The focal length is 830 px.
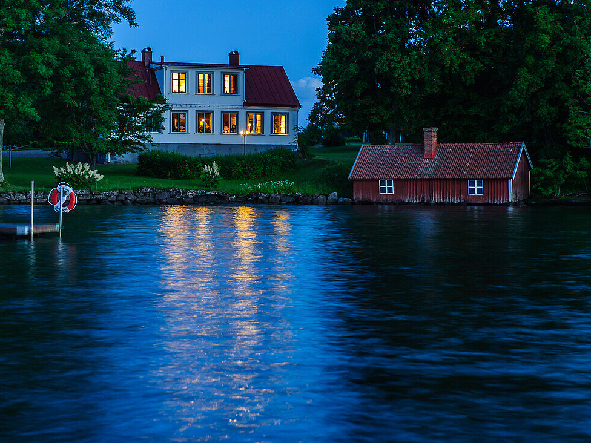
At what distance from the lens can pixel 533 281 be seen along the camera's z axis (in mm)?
17846

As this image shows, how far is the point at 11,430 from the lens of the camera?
24.1ft

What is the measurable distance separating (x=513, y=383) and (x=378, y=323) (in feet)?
12.7

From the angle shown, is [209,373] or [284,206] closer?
[209,373]

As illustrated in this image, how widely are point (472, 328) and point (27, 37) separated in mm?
50957

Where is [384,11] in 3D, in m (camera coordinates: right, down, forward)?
(7.33, -17.38, 68.76)

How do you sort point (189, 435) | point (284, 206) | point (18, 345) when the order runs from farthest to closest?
point (284, 206), point (18, 345), point (189, 435)

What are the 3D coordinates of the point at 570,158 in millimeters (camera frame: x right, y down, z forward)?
(19565, -4466, 59438)

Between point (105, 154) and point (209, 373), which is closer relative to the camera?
point (209, 373)

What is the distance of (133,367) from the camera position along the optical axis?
9.73 m

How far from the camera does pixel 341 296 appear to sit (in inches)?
611

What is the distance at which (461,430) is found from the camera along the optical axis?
7381mm

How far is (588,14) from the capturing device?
58917 millimetres

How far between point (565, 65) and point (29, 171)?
144 feet

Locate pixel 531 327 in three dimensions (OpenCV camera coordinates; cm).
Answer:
(354, 158, 1250)

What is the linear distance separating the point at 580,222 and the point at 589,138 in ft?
69.5

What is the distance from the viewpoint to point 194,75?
78.8 metres

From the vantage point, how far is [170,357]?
10.2m

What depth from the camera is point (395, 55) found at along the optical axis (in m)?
64.0

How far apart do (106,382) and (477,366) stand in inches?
169

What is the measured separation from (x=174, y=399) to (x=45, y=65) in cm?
5153

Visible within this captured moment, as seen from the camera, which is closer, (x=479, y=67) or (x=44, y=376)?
(x=44, y=376)

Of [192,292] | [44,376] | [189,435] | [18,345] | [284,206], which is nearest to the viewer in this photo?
[189,435]
